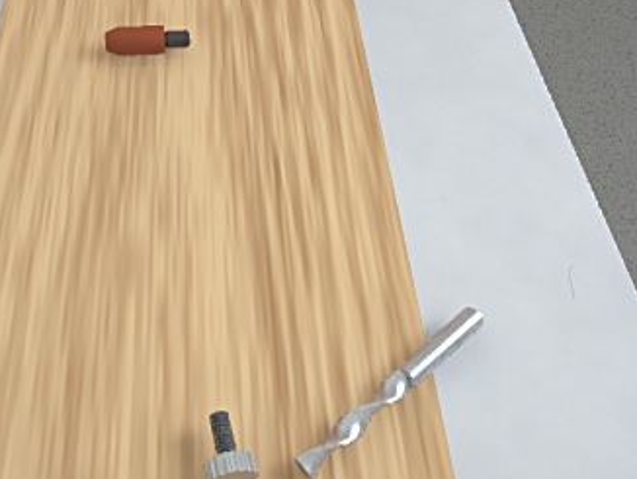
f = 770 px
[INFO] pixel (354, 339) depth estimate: 33.1 cm.
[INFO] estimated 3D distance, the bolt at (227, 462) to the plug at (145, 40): 25.1 cm.
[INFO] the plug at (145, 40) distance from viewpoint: 42.3 cm.
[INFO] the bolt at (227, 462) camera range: 26.8 cm.
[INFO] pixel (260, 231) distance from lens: 36.3 cm.
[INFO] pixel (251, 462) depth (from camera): 27.3 cm.
